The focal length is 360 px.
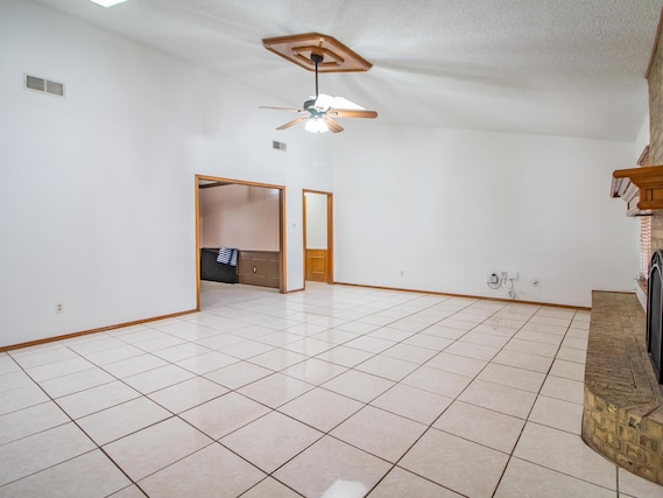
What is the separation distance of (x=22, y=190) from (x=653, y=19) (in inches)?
220

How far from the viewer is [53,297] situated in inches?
158

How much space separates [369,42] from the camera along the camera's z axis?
350 centimetres

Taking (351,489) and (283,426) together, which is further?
(283,426)

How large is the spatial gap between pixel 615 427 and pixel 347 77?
4.45 m

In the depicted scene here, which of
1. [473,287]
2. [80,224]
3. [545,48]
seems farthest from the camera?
[473,287]

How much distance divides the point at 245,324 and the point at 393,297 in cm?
307

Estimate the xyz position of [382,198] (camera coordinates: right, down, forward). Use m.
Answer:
(1.07, -1.06, 7.60)

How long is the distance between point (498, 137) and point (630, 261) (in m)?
2.77

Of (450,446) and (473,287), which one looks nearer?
(450,446)

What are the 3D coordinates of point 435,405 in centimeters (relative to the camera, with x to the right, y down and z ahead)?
(75, 113, 262)

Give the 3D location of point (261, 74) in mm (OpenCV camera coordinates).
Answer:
(-1040, -2589, 5315)

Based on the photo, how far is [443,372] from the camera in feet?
10.6

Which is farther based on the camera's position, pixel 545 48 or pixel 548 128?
pixel 548 128

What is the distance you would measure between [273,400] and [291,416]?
280 mm

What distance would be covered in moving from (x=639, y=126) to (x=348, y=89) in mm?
3764

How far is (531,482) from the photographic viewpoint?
6.02 ft

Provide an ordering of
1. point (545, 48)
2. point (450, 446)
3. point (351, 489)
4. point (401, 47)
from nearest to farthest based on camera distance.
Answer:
point (351, 489)
point (450, 446)
point (545, 48)
point (401, 47)

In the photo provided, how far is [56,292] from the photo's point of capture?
13.3ft

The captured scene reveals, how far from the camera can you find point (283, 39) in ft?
12.7

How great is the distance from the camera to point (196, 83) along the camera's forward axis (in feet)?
17.4

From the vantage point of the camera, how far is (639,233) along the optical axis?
5.01 meters

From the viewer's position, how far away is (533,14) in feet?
8.21
